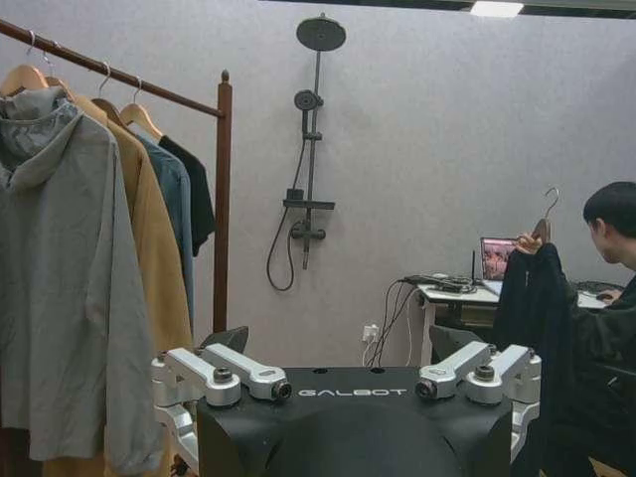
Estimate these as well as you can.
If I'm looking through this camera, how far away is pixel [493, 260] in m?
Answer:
It's 2.0 meters away.
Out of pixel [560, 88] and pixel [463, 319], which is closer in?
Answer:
I'd say pixel [463, 319].
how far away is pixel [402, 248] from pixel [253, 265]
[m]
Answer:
Close to 0.9 meters.
